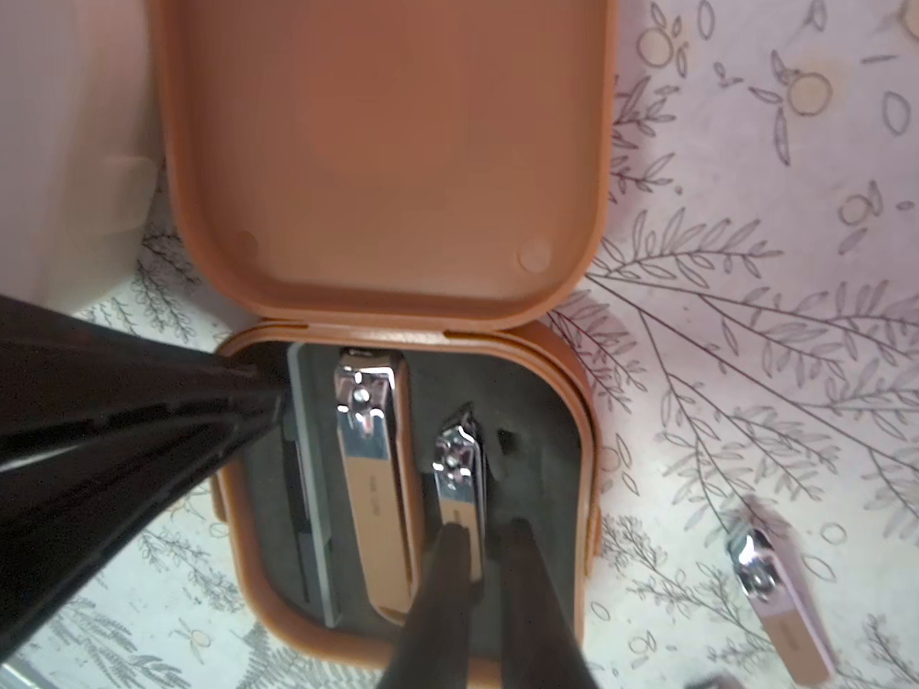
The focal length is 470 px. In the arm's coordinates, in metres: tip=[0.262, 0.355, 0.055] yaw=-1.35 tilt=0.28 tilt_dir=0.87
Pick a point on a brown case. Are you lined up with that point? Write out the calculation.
Brown case: at (385, 34)
Spot straight below the gripper: (506, 460)
Gap right in the image ≈ -0.029 m
Gap up in the image ≈ 0.099 m
Image right, in the arm's axes = (cos(yaw), sin(yaw)) = (cos(-1.35), sin(-1.35)) = (0.219, -0.976)
Image up, in the arm's axes = (-sin(yaw), cos(yaw)) = (0.976, 0.219)
Move = gap right × image right + gap up × image up = -0.029 × (0.219, -0.976) + 0.099 × (0.976, 0.219) = (0.090, 0.050) m
Target = tip + move = (0.262, 0.355) + (0.090, 0.050) = (0.352, 0.405) m
Length of the move = √(0.090² + 0.050²) = 0.103 m
Lined up (within 0.02 m)? 0.103 ≥ 0.02, so no
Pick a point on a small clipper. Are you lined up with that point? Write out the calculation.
Small clipper: at (459, 456)
Spot straight below the gripper: (506, 460)
Gap right in the image ≈ -0.012 m
Gap up in the image ≈ 0.002 m
Image right, in the arm's axes = (cos(yaw), sin(yaw)) = (cos(-1.35), sin(-1.35)) = (0.219, -0.976)
Image up, in the arm's axes = (-sin(yaw), cos(yaw)) = (0.976, 0.219)
Move = gap right × image right + gap up × image up = -0.012 × (0.219, -0.976) + 0.002 × (0.976, 0.219) = (-0.001, 0.012) m
Target = tip + move = (0.262, 0.355) + (-0.001, 0.012) = (0.261, 0.367) m
Length of the move = √((-0.001)² + 0.012²) = 0.012 m
Lined up (within 0.02 m)? 0.012 < 0.02, so yes
